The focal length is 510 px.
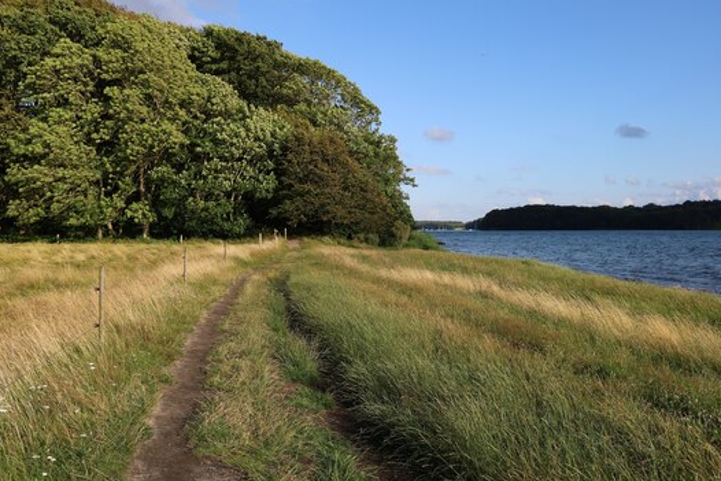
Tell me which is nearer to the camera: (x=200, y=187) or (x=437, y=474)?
(x=437, y=474)

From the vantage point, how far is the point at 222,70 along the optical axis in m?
57.9

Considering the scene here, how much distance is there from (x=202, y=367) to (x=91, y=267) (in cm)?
2005

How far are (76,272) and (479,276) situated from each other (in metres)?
18.1

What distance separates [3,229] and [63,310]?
42.9 meters

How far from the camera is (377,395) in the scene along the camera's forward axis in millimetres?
6970

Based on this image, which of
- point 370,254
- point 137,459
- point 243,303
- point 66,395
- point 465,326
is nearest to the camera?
point 137,459

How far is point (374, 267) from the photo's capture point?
84.5ft

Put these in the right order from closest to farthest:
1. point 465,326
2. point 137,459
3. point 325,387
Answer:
point 137,459, point 325,387, point 465,326

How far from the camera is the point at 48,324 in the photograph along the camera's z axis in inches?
384

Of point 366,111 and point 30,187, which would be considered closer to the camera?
point 30,187

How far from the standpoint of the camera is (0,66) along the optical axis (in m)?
42.7

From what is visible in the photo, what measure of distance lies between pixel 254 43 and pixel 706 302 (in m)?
51.8

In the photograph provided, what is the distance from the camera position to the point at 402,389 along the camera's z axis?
6680 mm

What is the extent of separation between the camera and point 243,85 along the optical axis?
189ft

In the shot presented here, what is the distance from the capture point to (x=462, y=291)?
17.6 m

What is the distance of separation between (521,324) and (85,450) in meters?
8.41

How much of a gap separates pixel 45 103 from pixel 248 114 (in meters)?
16.5

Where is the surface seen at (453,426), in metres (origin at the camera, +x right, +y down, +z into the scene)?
(0.95, 1.91, 5.35)

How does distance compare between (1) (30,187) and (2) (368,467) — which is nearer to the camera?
(2) (368,467)

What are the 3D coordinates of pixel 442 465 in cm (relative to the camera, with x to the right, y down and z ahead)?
(82, 227, 528)

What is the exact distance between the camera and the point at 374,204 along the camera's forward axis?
4869cm

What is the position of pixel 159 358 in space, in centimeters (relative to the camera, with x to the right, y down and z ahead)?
(-342, 200, 873)
